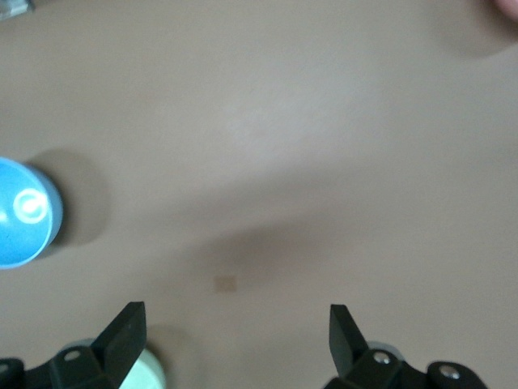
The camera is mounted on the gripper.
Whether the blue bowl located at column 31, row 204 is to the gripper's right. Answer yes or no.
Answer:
no
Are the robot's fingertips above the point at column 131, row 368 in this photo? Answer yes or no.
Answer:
yes
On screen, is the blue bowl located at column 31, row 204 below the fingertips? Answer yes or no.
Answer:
no
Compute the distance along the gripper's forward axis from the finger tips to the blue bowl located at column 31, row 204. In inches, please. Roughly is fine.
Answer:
10
